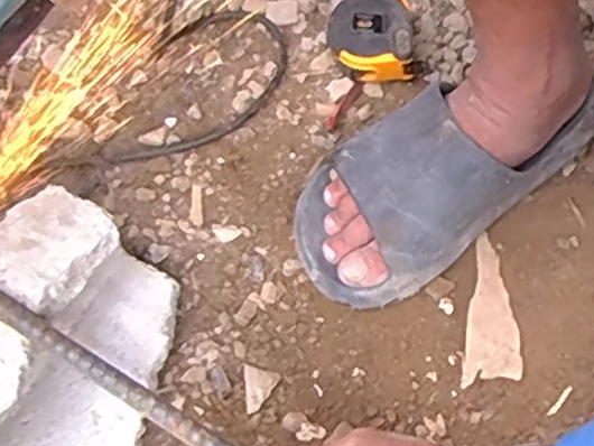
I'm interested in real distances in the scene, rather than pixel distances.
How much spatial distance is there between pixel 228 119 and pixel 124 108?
8.5cm

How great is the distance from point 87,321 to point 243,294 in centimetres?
10.7

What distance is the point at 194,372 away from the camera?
494 millimetres

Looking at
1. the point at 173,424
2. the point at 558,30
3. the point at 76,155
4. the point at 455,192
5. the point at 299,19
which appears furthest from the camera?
the point at 299,19

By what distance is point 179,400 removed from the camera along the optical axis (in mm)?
492

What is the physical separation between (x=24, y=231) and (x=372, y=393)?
24.7 centimetres

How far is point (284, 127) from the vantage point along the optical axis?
58.5 cm

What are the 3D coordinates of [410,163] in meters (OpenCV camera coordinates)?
(0.079, -0.042, 0.497)

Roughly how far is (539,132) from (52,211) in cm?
32.5

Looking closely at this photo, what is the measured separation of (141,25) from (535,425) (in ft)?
1.476

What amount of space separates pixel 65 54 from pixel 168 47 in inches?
3.46

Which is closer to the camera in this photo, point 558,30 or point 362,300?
point 558,30

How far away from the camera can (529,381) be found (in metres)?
0.496

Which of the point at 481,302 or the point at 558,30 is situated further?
the point at 481,302

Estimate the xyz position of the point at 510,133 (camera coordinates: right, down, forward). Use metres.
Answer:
(0.143, -0.060, 0.480)

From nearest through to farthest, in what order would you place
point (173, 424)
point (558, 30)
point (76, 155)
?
point (173, 424)
point (558, 30)
point (76, 155)

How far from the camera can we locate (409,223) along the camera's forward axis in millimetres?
490

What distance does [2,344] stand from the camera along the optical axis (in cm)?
40.8

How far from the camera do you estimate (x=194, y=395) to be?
1.607 feet

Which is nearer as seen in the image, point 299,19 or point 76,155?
point 76,155

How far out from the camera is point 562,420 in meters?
0.486

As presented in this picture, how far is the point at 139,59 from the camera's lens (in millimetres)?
614

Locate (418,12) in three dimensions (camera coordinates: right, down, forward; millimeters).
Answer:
(107, -184, 626)
